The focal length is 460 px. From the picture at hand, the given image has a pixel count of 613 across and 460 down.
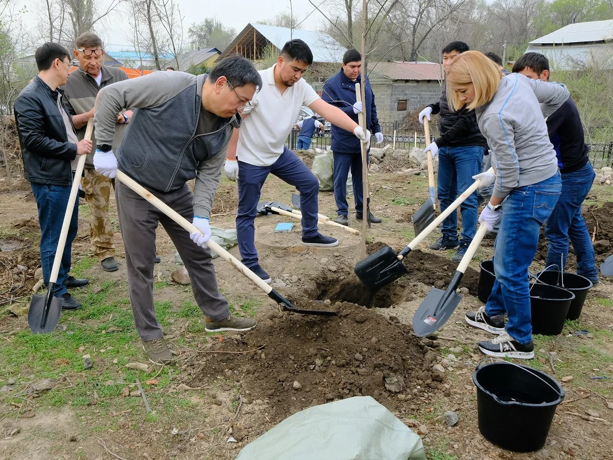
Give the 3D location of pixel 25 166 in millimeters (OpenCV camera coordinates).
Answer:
(-2216, -498, 3614)

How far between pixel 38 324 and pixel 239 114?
6.94 ft

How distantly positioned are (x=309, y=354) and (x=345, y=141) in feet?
11.6

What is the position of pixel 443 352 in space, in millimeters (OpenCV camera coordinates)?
(940, 842, 3208)

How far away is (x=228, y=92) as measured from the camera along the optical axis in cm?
268

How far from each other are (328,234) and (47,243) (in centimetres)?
294

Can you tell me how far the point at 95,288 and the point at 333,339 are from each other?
7.95 ft

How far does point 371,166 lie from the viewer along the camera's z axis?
37.6 feet

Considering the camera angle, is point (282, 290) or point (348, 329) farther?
point (282, 290)

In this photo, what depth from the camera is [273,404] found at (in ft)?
8.83

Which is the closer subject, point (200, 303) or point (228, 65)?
point (228, 65)

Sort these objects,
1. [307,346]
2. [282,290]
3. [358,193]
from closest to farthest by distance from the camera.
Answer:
1. [307,346]
2. [282,290]
3. [358,193]

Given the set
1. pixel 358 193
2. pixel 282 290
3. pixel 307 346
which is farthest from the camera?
pixel 358 193

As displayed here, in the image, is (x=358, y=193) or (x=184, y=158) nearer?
(x=184, y=158)

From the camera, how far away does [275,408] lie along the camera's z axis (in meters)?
2.66

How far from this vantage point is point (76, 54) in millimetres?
4125

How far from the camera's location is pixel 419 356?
10.2ft

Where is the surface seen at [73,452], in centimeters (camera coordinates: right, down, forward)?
(-118, 113, 233)

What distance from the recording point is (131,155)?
9.38 feet

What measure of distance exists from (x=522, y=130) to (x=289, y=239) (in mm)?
2969

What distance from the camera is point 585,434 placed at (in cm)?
244

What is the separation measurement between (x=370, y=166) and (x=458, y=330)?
8241 mm

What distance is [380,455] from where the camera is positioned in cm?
183
